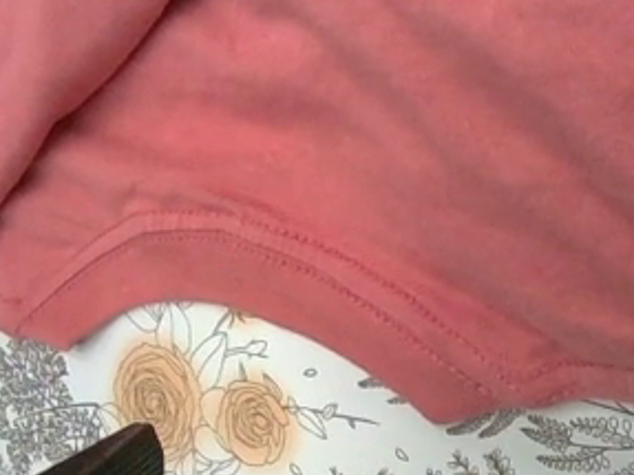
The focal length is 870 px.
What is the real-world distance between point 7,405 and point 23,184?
8.6 centimetres

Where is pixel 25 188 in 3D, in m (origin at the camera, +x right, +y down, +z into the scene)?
(-0.097, -0.015, 0.306)

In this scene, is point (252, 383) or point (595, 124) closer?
point (595, 124)

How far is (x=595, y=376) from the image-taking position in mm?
185

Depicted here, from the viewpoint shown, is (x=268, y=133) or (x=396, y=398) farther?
(x=268, y=133)

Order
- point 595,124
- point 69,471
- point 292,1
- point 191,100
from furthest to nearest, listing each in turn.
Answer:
point 191,100 > point 292,1 > point 595,124 > point 69,471

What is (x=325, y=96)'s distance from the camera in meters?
0.23

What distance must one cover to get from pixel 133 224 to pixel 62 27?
6.0 cm

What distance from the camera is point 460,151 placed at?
7.05 inches

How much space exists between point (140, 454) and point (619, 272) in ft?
0.29

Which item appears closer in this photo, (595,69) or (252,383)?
(595,69)

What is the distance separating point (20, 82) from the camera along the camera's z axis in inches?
10.70

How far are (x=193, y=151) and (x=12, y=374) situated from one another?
125 millimetres

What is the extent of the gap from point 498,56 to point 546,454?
9.9 cm

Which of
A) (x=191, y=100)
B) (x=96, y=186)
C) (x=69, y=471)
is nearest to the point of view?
(x=69, y=471)

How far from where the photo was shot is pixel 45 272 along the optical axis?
30.9 cm

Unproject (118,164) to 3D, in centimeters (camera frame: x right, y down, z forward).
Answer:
(-6.1, -2.2, 28.2)

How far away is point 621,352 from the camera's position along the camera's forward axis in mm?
167

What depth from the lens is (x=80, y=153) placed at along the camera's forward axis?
28.9cm

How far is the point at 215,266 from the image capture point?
0.857 ft

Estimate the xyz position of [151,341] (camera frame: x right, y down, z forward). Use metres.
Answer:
(-0.053, 0.034, 0.284)

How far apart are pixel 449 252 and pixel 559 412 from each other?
4.6 cm

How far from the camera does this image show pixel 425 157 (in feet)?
0.64
